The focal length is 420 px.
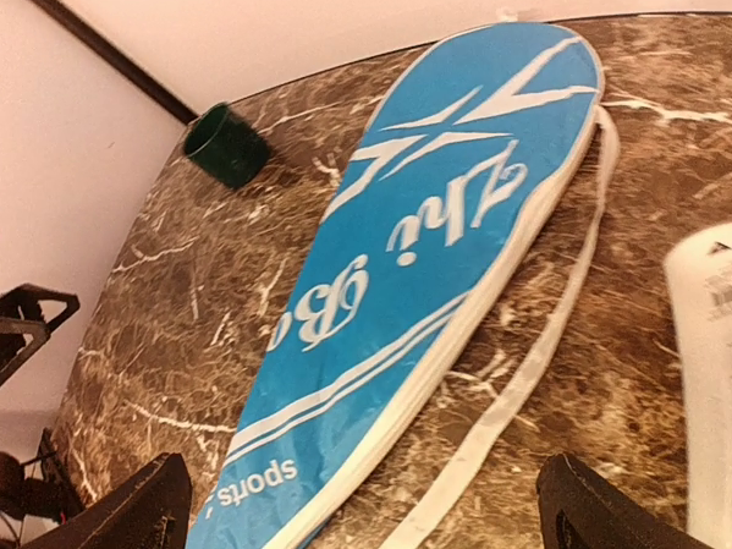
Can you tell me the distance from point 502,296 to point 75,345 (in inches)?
30.11

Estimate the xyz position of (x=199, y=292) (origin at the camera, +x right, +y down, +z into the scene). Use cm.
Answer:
(-20.0, 2.2, 47.7)

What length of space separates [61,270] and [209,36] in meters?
0.508

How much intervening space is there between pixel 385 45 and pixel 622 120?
1.171 ft

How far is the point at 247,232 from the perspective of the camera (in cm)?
47.4

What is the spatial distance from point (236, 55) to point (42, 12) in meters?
0.445

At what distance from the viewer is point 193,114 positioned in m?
0.833

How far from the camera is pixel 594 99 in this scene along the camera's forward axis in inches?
10.53

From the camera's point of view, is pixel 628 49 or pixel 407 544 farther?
pixel 628 49

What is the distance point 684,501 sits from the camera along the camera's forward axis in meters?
0.157

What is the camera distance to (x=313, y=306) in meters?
0.324

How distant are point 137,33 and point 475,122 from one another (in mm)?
682

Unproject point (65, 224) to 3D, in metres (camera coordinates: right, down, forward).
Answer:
(-0.573, -0.095, 0.653)

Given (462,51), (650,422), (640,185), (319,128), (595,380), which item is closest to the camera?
(650,422)

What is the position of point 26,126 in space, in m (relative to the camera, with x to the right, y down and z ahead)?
(-0.631, -0.274, 0.566)

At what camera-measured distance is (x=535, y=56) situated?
12.50 inches

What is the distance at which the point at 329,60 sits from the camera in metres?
0.578

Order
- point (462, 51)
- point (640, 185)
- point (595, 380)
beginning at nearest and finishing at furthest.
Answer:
point (595, 380) → point (640, 185) → point (462, 51)

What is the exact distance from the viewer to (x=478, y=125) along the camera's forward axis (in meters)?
0.319

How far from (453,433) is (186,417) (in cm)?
28.7

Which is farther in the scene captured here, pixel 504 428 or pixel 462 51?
pixel 462 51

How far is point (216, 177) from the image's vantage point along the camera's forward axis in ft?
1.676

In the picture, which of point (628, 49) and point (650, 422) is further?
point (628, 49)
